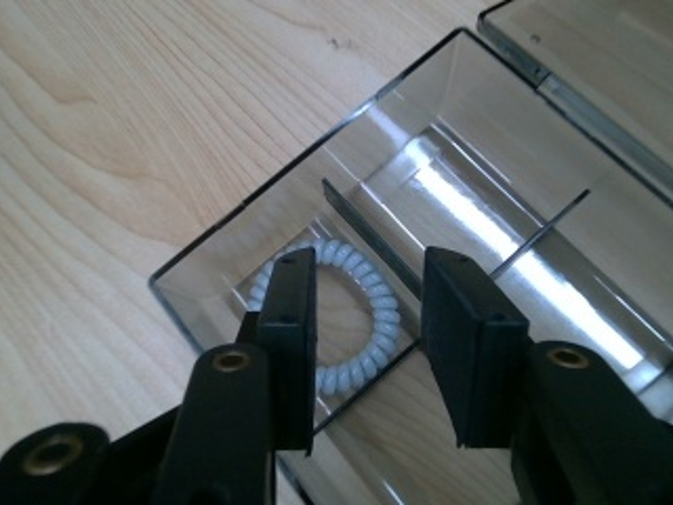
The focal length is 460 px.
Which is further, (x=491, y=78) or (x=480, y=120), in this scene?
(x=480, y=120)

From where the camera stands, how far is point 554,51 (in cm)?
18.5

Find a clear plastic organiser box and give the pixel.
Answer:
(234, 226)

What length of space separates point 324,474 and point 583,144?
0.133 metres

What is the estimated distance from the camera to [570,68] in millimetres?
183

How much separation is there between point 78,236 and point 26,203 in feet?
0.103

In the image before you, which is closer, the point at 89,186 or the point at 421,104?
the point at 421,104

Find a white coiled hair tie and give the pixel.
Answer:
(341, 316)

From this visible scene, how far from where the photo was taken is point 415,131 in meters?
0.178

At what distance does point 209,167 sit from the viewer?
0.620ft

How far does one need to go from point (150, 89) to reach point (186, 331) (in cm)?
12.7

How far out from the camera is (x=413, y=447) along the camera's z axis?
0.154m

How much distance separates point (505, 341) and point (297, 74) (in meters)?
0.160

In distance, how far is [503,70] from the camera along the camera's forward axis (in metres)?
0.138

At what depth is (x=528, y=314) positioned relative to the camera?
6.33 inches

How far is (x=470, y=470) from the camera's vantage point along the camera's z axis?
0.493 ft

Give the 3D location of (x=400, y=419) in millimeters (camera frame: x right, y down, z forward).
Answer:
(22, 57, 156)

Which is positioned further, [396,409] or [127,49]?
[127,49]

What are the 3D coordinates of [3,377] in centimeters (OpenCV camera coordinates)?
(-12.9, 4.9, 17.5)
